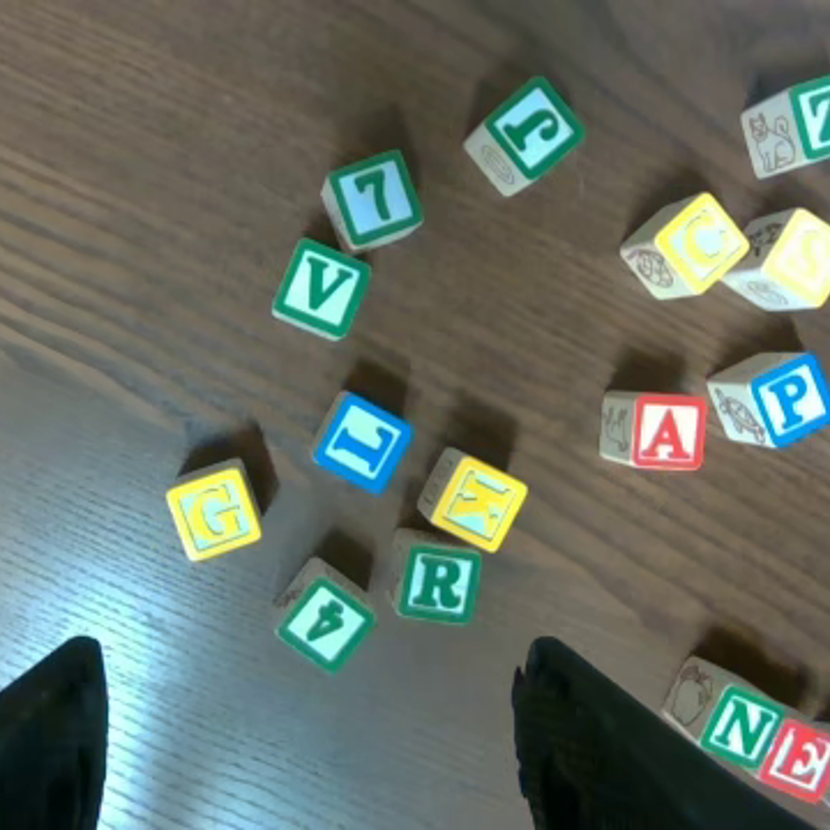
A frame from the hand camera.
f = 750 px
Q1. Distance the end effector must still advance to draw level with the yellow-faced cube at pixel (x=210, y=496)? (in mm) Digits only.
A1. 176

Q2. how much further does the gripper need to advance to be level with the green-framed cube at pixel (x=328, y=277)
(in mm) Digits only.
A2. 209

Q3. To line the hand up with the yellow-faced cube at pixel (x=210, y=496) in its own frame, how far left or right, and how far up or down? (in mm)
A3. 36 to the left and 83 down

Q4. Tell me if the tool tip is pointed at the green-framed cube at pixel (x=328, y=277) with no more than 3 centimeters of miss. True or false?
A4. True.

